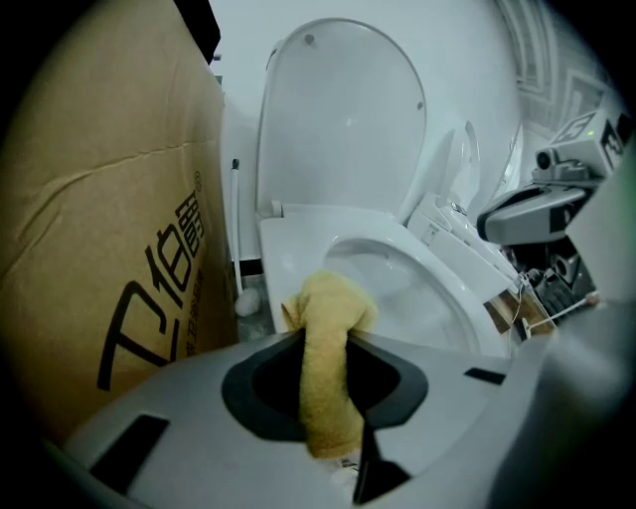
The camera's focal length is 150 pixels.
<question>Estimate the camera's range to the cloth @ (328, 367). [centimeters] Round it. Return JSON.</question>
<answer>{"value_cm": 8}</answer>
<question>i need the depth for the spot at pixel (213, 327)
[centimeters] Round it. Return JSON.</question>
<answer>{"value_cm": 20}</answer>
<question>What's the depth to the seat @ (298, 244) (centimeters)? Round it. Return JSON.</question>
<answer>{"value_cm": 20}</answer>
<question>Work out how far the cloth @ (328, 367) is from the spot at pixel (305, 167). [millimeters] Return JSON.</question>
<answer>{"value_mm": 263}</answer>
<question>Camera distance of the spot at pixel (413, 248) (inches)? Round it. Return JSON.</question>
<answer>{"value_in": 12}</answer>
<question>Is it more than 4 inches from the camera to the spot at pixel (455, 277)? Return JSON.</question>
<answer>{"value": true}</answer>
